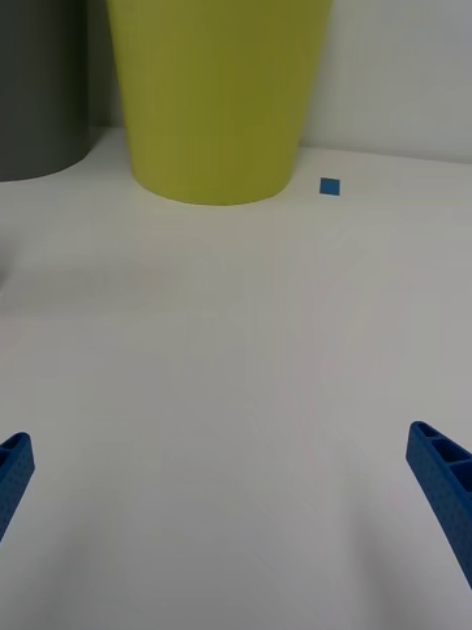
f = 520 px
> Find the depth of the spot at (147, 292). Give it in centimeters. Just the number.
33.7
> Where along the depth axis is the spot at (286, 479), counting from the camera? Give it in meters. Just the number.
0.234
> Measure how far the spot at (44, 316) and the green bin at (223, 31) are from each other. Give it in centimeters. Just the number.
23.0
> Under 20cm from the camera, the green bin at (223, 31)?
No
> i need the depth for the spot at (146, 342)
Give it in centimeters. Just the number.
29.9
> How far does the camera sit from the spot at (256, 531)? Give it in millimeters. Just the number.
213
